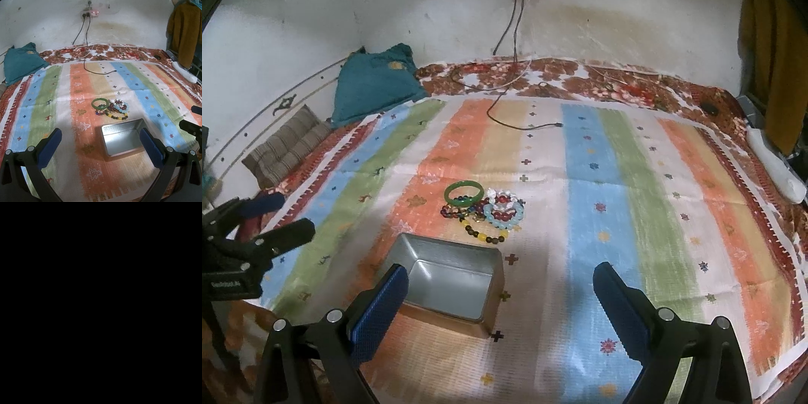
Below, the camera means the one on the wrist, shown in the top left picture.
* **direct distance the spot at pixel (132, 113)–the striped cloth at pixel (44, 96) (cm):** 42.1
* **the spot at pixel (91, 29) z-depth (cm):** 81.4
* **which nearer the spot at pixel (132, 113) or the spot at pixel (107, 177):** spot at pixel (107, 177)
